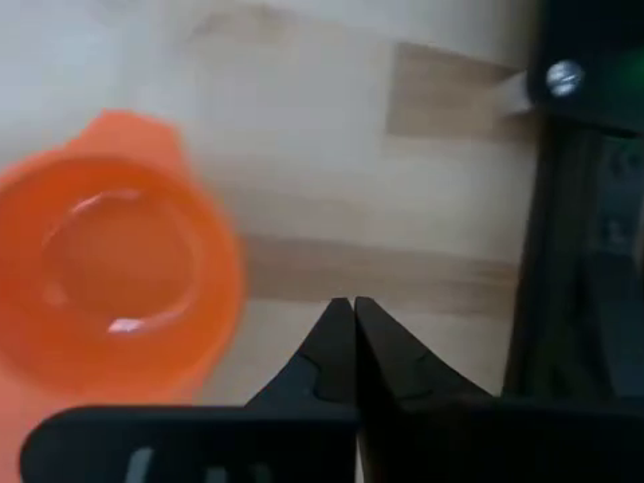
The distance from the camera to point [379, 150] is fifteen centimetres.
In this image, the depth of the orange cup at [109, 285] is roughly thirteen centimetres.
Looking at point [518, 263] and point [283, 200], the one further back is point [518, 263].
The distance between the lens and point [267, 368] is fourteen centimetres.
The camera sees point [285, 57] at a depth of fourteen centimetres.
